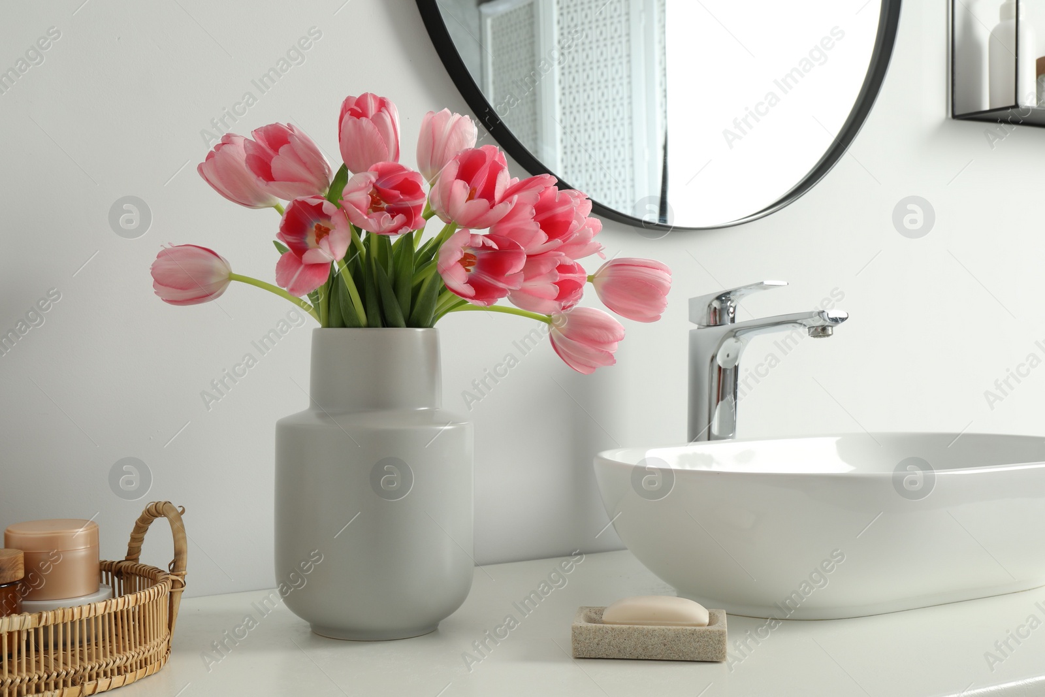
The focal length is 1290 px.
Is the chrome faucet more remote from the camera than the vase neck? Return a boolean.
True
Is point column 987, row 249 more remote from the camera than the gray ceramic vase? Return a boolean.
True
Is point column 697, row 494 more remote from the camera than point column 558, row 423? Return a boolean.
False
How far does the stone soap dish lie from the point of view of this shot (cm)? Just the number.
87.9
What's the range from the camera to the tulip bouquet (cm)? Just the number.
84.9
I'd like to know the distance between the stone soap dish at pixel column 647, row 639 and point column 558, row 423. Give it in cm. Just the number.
37.6
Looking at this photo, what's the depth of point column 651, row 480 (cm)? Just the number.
94.5
